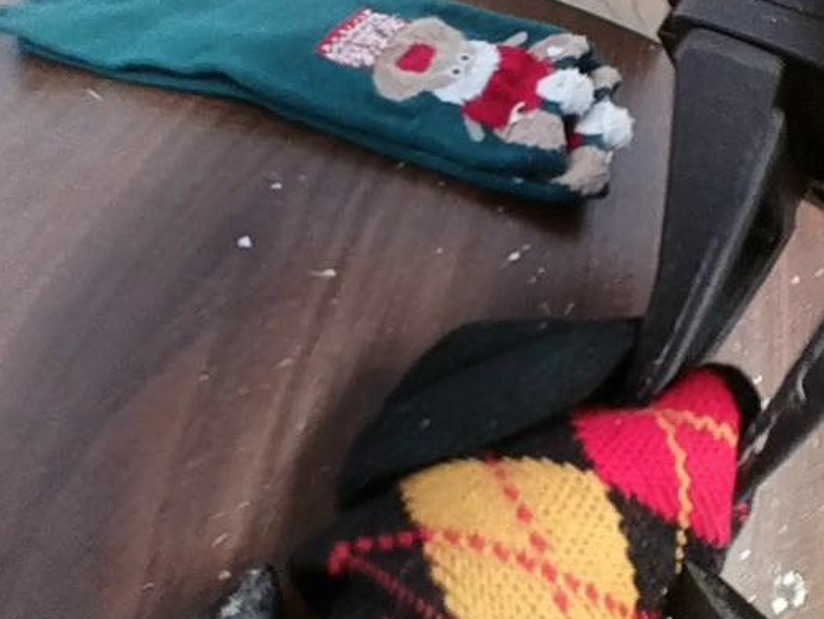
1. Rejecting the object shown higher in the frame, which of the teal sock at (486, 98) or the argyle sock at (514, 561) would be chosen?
the argyle sock
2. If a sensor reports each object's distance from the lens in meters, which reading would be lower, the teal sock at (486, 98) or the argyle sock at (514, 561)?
the argyle sock
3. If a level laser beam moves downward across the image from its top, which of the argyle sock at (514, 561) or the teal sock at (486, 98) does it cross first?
the teal sock
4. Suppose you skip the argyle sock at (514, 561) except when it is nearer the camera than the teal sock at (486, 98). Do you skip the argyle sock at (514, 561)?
no
